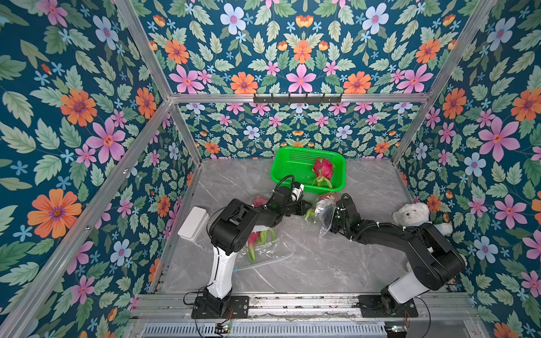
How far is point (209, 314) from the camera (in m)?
0.731
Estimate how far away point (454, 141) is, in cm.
83.8
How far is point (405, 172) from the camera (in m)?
1.169
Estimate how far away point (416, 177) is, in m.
1.084
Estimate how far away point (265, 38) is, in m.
0.773
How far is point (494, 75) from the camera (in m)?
0.674
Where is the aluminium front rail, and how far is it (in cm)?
(155, 315), 74.2 cm
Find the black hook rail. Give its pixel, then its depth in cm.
(305, 100), 93.2 cm
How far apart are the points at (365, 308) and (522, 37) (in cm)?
97.0
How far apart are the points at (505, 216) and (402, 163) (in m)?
0.592
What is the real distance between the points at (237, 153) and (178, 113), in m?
0.366
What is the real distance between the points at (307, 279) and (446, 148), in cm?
80.1
